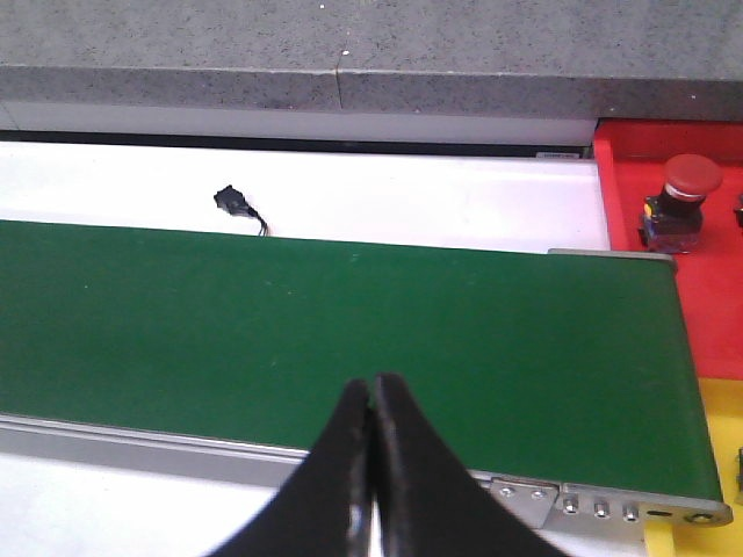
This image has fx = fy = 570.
Relative to the hand, does the red button @ (694, 174) fall on the left or right? Tell me briefly.
Right, that's it.

How far forward along the gripper's axis does the red button @ (694, 174) sit relative to the gripper's fingertips in inches? Tell me briefly.
Still 11.2 inches.

